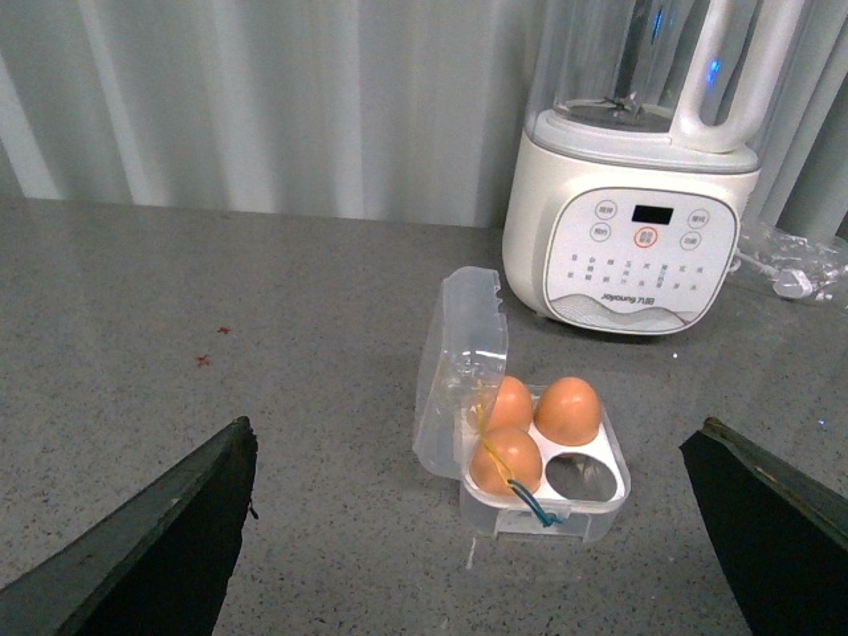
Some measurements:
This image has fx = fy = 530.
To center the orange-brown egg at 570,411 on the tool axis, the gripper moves 0.082 meters to the right and 0.140 meters down.
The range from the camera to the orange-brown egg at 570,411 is 0.327 meters.
